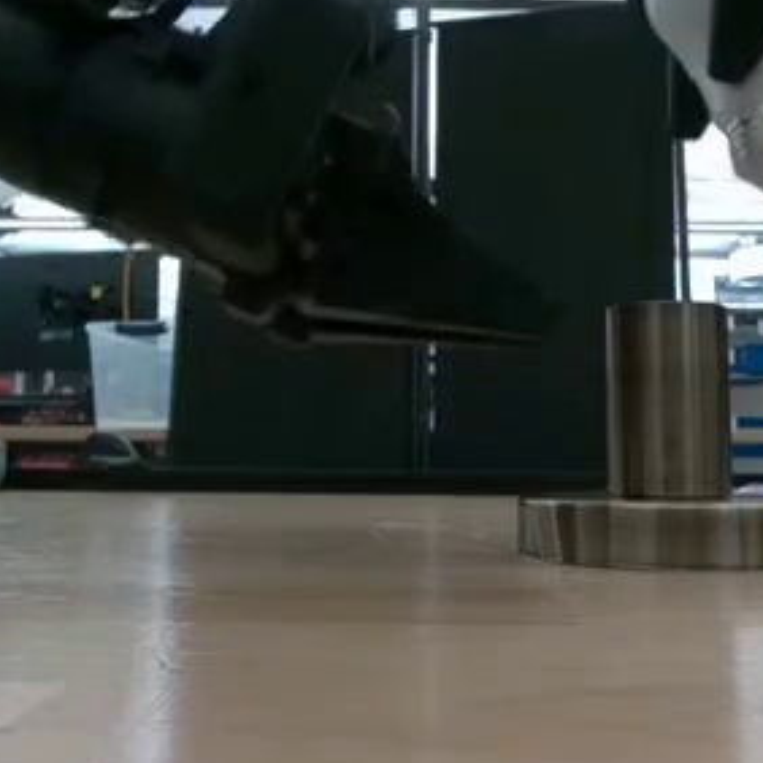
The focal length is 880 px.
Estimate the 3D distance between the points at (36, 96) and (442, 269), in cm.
12.5
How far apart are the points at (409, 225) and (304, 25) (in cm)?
7.7
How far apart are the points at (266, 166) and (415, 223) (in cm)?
7.6
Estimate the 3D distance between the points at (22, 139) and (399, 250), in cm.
11.3
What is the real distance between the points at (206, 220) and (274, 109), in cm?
2.7
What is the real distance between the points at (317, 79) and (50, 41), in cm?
11.1
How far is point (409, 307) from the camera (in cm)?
25.0
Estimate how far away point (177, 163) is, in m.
0.18
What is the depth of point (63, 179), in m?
0.25
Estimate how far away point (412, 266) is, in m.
0.25
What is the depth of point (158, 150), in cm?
25.0
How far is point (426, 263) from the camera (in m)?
0.25
